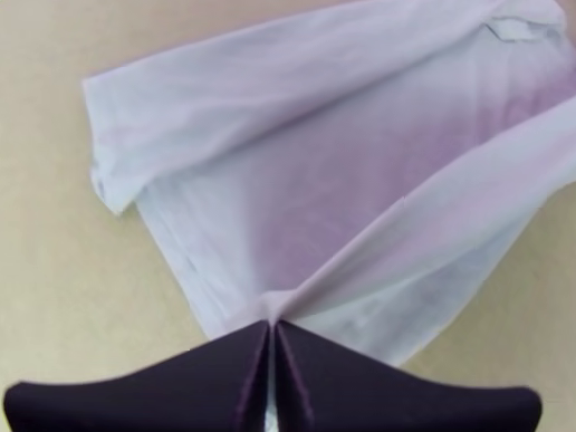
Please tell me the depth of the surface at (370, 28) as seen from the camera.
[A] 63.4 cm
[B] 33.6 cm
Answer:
[B] 33.6 cm
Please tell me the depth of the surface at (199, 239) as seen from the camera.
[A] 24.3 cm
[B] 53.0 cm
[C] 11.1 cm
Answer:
[A] 24.3 cm
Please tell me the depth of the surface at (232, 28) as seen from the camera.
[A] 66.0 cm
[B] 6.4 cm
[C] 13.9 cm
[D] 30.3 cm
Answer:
[D] 30.3 cm
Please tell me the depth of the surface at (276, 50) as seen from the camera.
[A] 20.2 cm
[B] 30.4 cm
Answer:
[B] 30.4 cm
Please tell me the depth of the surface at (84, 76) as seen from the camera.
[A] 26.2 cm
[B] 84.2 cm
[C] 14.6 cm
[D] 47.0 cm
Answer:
[A] 26.2 cm
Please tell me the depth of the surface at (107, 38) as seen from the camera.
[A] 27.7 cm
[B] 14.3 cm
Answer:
[A] 27.7 cm
